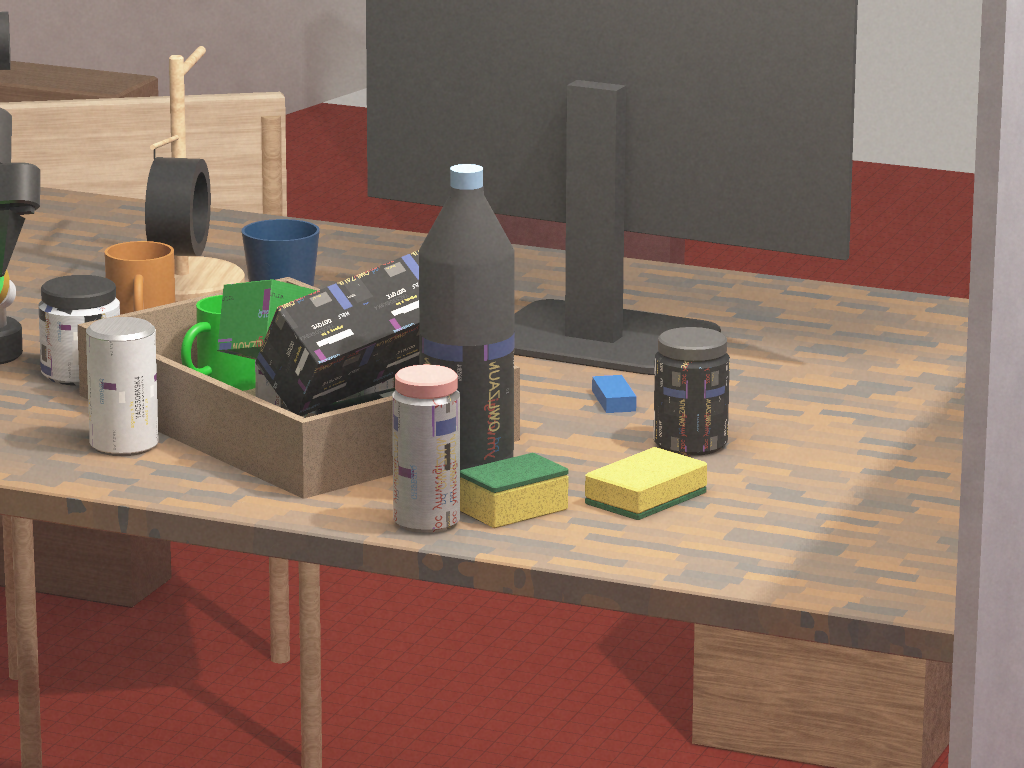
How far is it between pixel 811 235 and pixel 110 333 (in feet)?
2.400

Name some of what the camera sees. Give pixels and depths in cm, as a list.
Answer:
- monitor (620, 135): 386.4 cm

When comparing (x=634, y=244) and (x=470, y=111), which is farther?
(x=634, y=244)

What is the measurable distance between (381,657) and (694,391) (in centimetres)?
199.9

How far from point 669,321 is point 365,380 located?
505 millimetres

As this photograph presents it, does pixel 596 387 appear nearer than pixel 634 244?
Yes

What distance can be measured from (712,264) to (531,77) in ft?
11.563

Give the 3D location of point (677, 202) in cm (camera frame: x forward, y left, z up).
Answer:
(387.5, -17.0, 18.6)

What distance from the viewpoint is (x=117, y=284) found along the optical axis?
12.778 feet

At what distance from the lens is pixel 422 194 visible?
13.125 feet

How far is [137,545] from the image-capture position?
5688 mm

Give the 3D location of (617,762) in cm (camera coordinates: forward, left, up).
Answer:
(517.9, -14.5, -52.0)

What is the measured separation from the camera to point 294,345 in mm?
3525

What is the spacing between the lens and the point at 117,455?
3619 mm

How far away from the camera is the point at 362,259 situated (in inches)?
166.95

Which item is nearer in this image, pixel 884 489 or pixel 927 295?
pixel 884 489

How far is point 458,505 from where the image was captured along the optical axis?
343.6 centimetres

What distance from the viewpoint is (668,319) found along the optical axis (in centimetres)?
400.2
